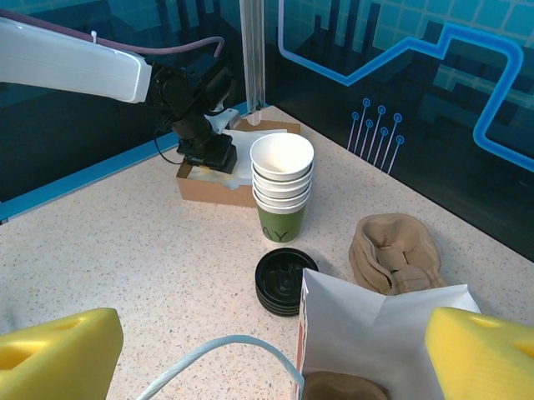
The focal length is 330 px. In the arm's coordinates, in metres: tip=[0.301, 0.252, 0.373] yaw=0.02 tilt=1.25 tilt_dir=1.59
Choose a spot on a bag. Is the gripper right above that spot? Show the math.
Bag: at (367, 333)
Going straight down, the gripper lands: below the image
Offset right in the image ≈ 0.075 m
Offset up in the image ≈ 0.068 m
Image right, in the arm's axes = (cos(yaw), sin(yaw)) = (cos(0.02), sin(0.02)) = (1.000, 0.020)
Image up, in the arm's axes = (-sin(yaw), cos(yaw)) = (-0.020, 1.000)
Move = offset right × image right + offset up × image up = 0.075 × (1.000, 0.020) + 0.068 × (-0.020, 1.000) = (0.074, 0.070) m
Goal = tip + move = (0.301, 0.252) + (0.074, 0.070) = (0.375, 0.322) m
Length of the move = √(0.074² + 0.070²) = 0.102 m
Lined up (within 0.02 m)? 0.102 ≥ 0.02, so no
